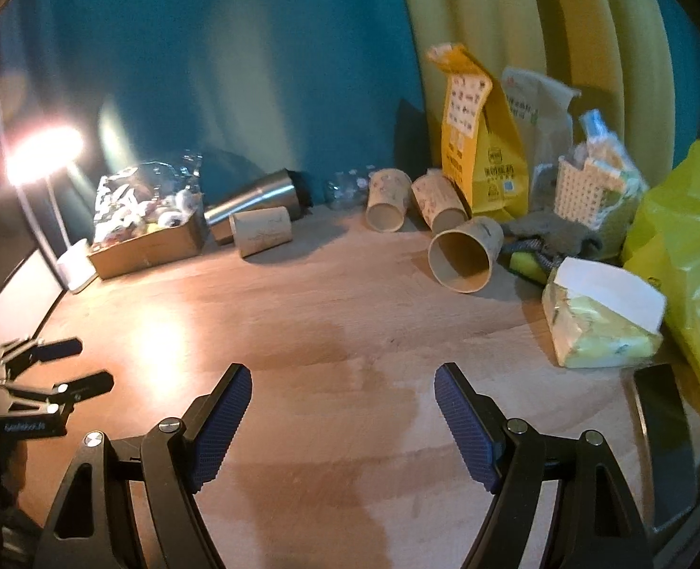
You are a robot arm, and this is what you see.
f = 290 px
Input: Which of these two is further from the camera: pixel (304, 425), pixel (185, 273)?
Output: pixel (185, 273)
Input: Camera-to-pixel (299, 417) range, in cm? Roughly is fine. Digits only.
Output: 23
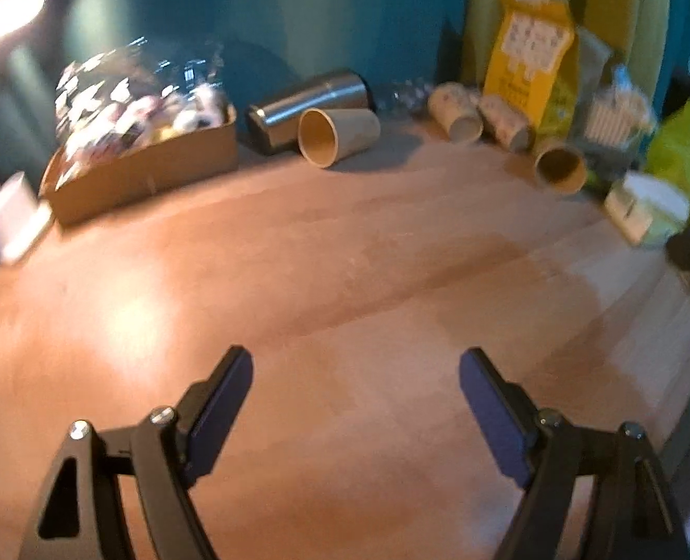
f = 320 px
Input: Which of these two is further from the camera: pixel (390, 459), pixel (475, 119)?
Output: pixel (475, 119)
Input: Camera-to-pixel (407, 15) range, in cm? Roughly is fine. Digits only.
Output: 37
